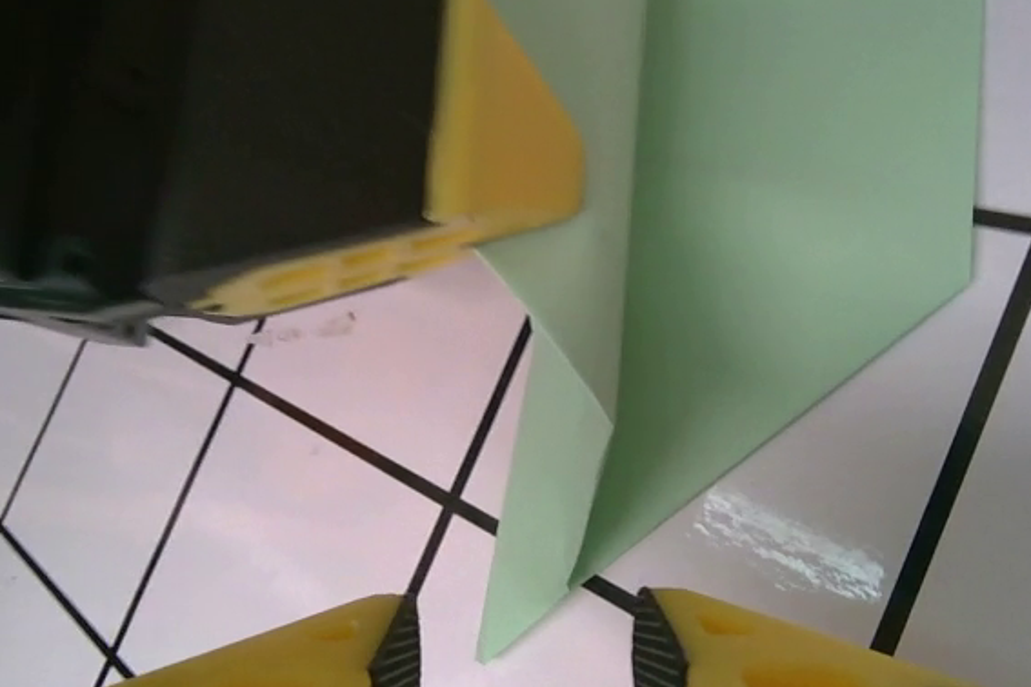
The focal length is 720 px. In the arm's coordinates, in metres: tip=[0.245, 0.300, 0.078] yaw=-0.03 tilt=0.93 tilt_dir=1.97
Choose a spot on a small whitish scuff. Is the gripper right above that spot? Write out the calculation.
Small whitish scuff: at (813, 562)
Going straight down, the gripper lands at: (689, 629)
Offset right in the picture ≈ 0.027 m
Offset up in the picture ≈ 0.012 m
Picture right, in the arm's axes = (cos(yaw), sin(yaw)) = (cos(-0.03), sin(-0.03)) = (1.000, -0.030)
Picture up, in the arm's axes = (-sin(yaw), cos(yaw)) = (0.030, 1.000)
Move = offset right * picture right + offset up * picture up = 0.027 * (1.000, -0.030) + 0.012 * (0.030, 1.000) = (0.027, 0.011) m
New position = tip + move = (0.245, 0.300) + (0.027, 0.011) = (0.272, 0.311) m
Length of the move = sqrt(0.027^2 + 0.011^2) = 0.029 m
Lined up (within 0.02 m)? 0.029 >= 0.02, so no
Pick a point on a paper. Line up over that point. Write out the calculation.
Paper: at (806, 153)
Going straight down, the gripper lands at: (689, 629)
Offset right in the picture ≈ 0.039 m
Offset up in the picture ≈ 0.101 m
Picture right, in the arm's axes = (cos(yaw), sin(yaw)) = (cos(-0.03), sin(-0.03)) = (1.000, -0.030)
Picture up, in the arm's axes = (-sin(yaw), cos(yaw)) = (0.030, 1.000)
Move = offset right * picture right + offset up * picture up = 0.039 * (1.000, -0.030) + 0.101 * (0.030, 1.000) = (0.042, 0.100) m
New position = tip + move = (0.245, 0.300) + (0.042, 0.100) = (0.287, 0.400) m
Length of the move = sqrt(0.042^2 + 0.100^2) = 0.108 m
Already lined up (within 0.02 m)? 0.108 >= 0.02, so no
